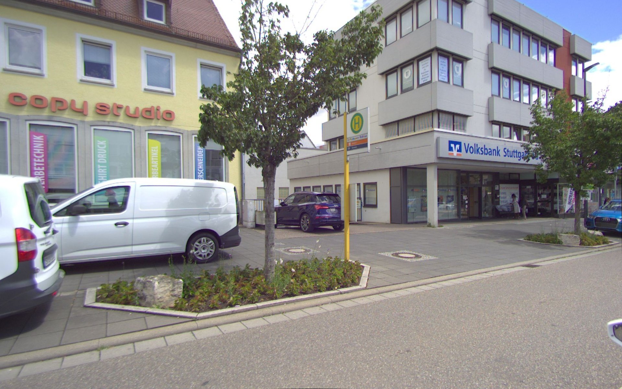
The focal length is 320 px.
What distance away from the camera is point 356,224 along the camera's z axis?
586 inches

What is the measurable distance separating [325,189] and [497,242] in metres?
13.9

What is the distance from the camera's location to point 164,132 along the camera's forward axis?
13.1 metres

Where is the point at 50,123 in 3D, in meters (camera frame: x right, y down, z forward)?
(-9.20, -2.45, 11.15)

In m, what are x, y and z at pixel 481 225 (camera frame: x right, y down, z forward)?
(8.06, 1.30, 15.30)

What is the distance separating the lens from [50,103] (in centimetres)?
1098

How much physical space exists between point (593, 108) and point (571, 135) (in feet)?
5.61

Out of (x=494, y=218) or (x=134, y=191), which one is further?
(x=494, y=218)

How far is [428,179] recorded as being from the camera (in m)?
15.3

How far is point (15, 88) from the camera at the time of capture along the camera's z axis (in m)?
10.6

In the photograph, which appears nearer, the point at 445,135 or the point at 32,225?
the point at 32,225

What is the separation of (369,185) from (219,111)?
15.0 meters

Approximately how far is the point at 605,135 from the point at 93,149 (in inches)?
714

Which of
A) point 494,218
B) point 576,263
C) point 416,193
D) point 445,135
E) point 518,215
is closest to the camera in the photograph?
point 576,263

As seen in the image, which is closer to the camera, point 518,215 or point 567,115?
point 567,115

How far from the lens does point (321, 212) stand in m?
12.2

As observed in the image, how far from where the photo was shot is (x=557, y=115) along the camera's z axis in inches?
479

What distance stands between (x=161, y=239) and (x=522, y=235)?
1243cm

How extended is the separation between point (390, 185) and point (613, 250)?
9.32 meters

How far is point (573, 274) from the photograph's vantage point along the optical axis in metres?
6.54

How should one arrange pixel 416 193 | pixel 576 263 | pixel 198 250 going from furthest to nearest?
pixel 416 193, pixel 576 263, pixel 198 250

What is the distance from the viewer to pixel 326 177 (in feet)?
74.9

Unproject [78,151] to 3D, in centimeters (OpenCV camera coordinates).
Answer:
(-847, -157, 1149)
